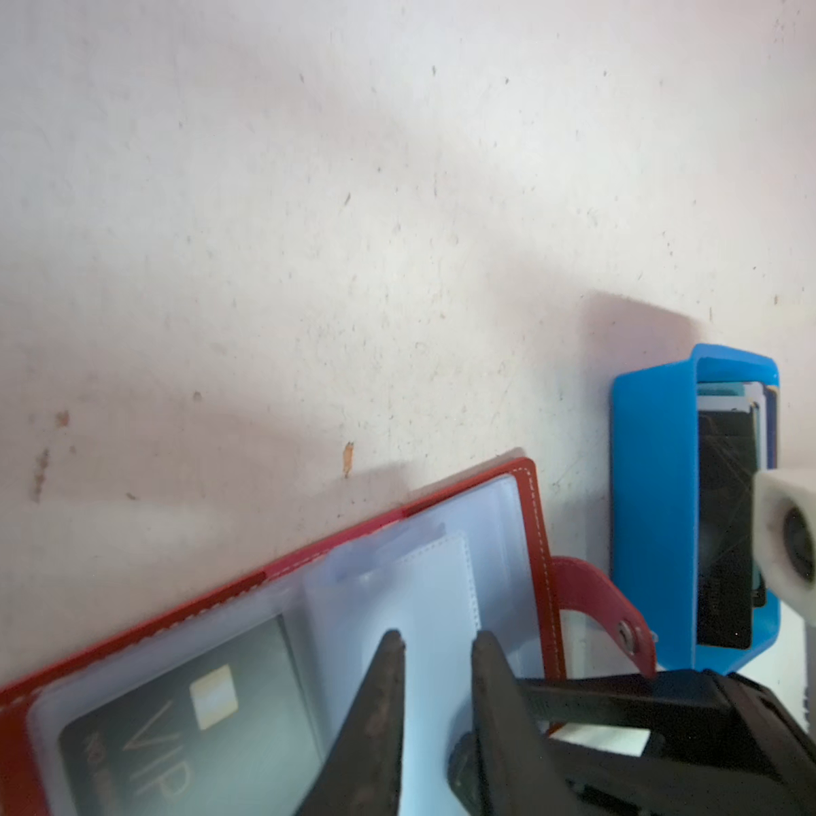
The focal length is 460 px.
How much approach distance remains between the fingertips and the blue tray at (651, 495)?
About 3.5 inches.
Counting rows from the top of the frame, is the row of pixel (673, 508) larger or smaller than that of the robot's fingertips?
Smaller.
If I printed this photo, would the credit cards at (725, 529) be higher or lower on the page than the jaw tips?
Higher.
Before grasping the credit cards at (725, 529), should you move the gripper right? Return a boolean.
True
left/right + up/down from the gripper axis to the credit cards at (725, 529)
Right by 4.8 inches / down by 1.7 inches.
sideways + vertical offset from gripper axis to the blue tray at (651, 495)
Right by 3.5 inches / down by 1.1 inches.
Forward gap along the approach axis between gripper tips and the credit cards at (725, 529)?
About 3.4 inches.
